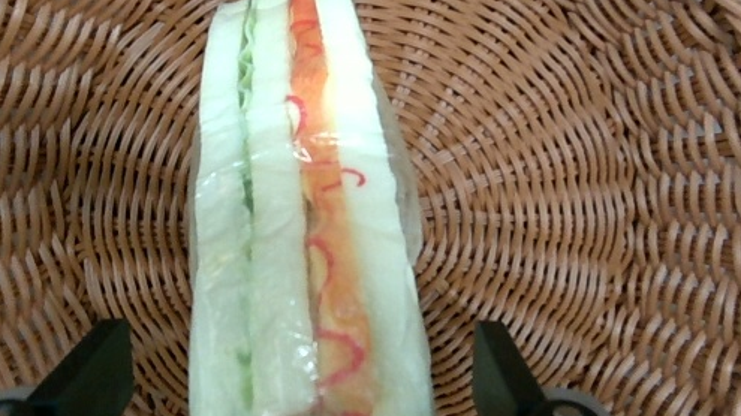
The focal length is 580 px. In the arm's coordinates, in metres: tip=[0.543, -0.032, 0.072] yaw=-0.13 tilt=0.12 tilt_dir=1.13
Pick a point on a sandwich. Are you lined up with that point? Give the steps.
Sandwich: pixel (304, 258)
Spot straight below the gripper: (306, 331)
Gap right in the image ≈ 0.001 m
Gap up in the image ≈ 0.030 m
Image right, in the arm's axes = (cos(yaw), sin(yaw)) = (cos(-0.13), sin(-0.13)) = (0.992, -0.130)
Image up, in the arm's axes = (-sin(yaw), cos(yaw)) = (0.130, 0.992)
Move = gap right * image right + gap up * image up = 0.001 * (0.992, -0.130) + 0.030 * (0.130, 0.992) = (0.005, 0.030) m
Target = tip + move = (0.543, -0.032) + (0.005, 0.030) = (0.548, -0.002) m
Length of the move = sqrt(0.005^2 + 0.030^2) = 0.030 m
Lined up (within 0.02 m)? 0.030 >= 0.02, so no
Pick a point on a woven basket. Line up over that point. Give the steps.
Woven basket: pixel (586, 109)
Spot straight below the gripper: (306, 331)
Gap right in the image ≈ 0.105 m
Gap up in the image ≈ 0.062 m
Image right, in the arm's axes = (cos(yaw), sin(yaw)) = (cos(-0.13), sin(-0.13)) = (0.992, -0.130)
Image up, in the arm's axes = (-sin(yaw), cos(yaw)) = (0.130, 0.992)
Move = gap right * image right + gap up * image up = 0.105 * (0.992, -0.130) + 0.062 * (0.130, 0.992) = (0.112, 0.048) m
Target = tip + move = (0.543, -0.032) + (0.112, 0.048) = (0.655, 0.016) m
Length of the move = sqrt(0.112^2 + 0.048^2) = 0.122 m
Lined up to begin with (within 0.02 m)? 0.122 >= 0.02, so no
